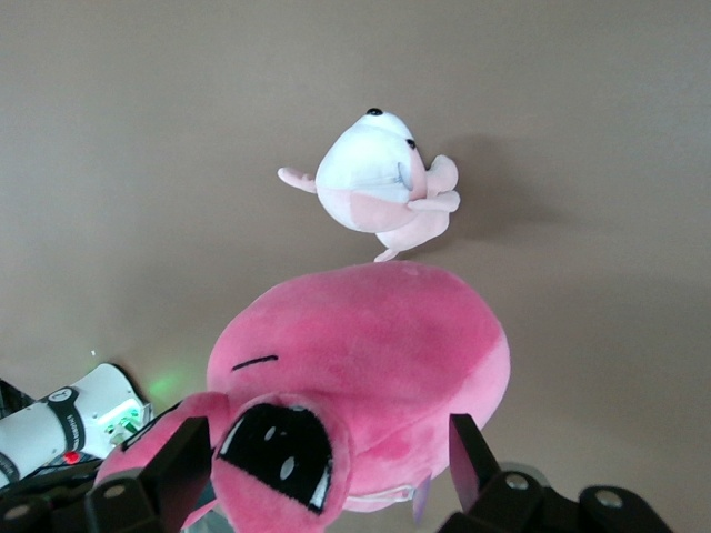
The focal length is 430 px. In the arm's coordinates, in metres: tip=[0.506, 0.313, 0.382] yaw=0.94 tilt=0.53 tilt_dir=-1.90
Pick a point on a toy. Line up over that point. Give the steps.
Toy: at (378, 354)
Going straight down, the gripper lands at: (335, 418)
Error right in the picture: about 0.000 m
Error up in the picture: about 0.011 m
Picture right, in the arm's axes = (cos(yaw), sin(yaw)) = (cos(0.94), sin(0.94)) = (0.590, 0.808)
Picture up, in the arm's axes = (-sin(yaw), cos(yaw)) = (-0.808, 0.590)
Move = error right * picture right + error up * picture up = 0.000 * (0.590, 0.808) + 0.011 * (-0.808, 0.590) = (-0.009, 0.006) m
Goal = tip + move = (0.506, 0.313) + (-0.009, 0.006) = (0.497, 0.319) m
Distance to move = sqrt((-0.009)^2 + 0.006^2) = 0.011 m
Lined up already (within 0.02 m)? 0.011 < 0.02, so yes
